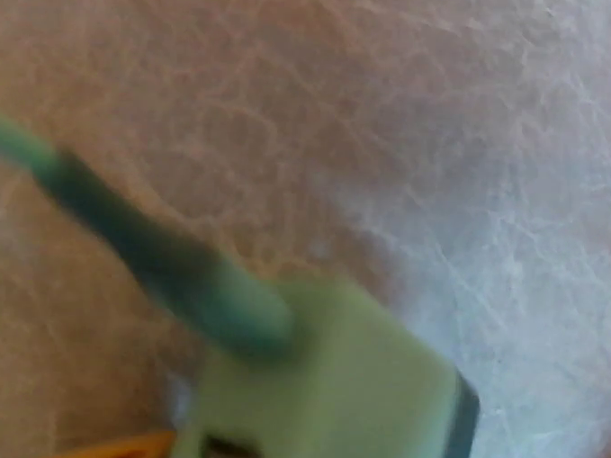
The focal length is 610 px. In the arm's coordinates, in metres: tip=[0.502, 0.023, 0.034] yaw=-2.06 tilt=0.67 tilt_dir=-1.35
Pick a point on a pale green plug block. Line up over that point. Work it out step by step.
Pale green plug block: at (330, 421)
Spot straight below the gripper: (361, 434)
Error right in the image ≈ -0.013 m
Error up in the image ≈ 0.012 m
Image right, in the arm's axes = (cos(yaw), sin(yaw)) = (cos(-2.06), sin(-2.06)) = (-0.470, -0.883)
Image up, in the arm's axes = (-sin(yaw), cos(yaw)) = (0.883, -0.470)
Move = error right × image right + error up × image up = -0.013 × (-0.470, -0.883) + 0.012 × (0.883, -0.470) = (0.017, 0.006) m
New position = tip + move = (0.502, 0.023) + (0.017, 0.006) = (0.519, 0.029) m
Length of the move = √(0.017² + 0.006²) = 0.018 m
Lined up already (within 0.02 m)? 0.018 < 0.02, so yes
